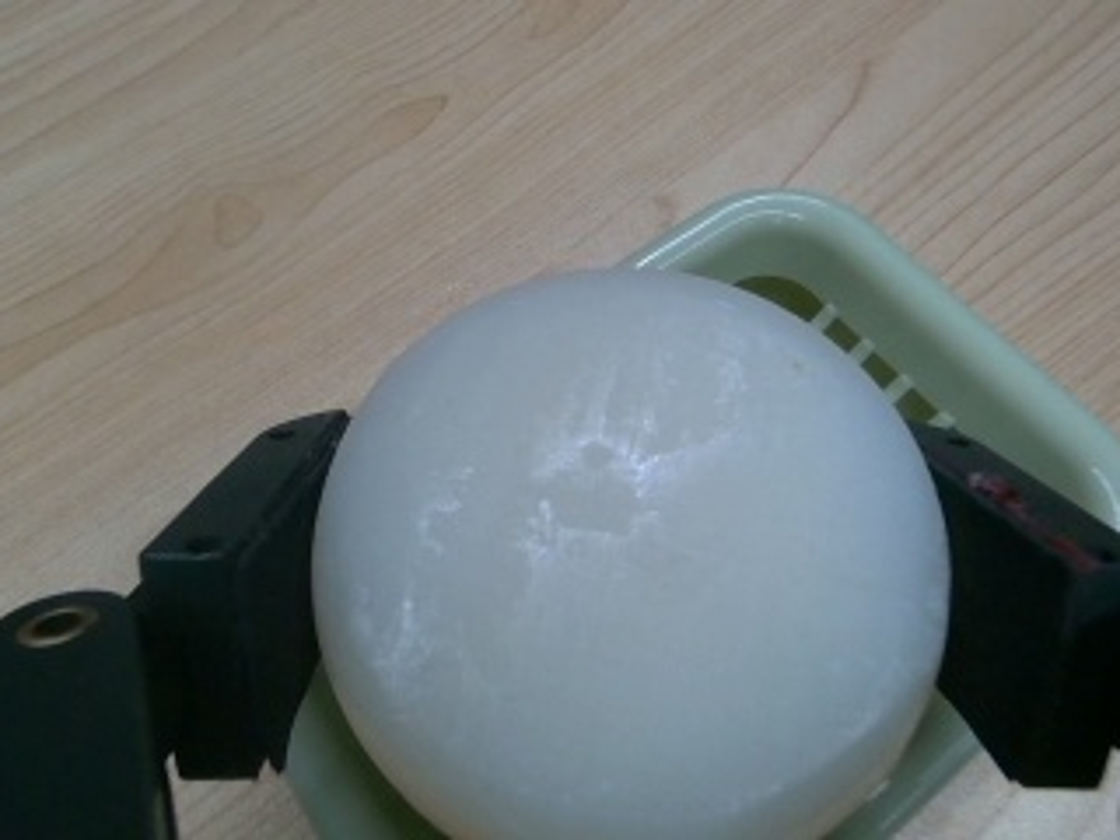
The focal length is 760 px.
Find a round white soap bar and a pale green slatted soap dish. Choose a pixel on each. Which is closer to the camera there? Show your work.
Round white soap bar: pixel (631, 568), depth ≈ 6.9 cm
Pale green slatted soap dish: pixel (782, 243), depth ≈ 12.9 cm
Depths: 6.9 < 12.9
Answer: round white soap bar
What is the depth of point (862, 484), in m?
0.07
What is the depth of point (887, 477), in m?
0.07
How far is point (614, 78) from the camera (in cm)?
18.4
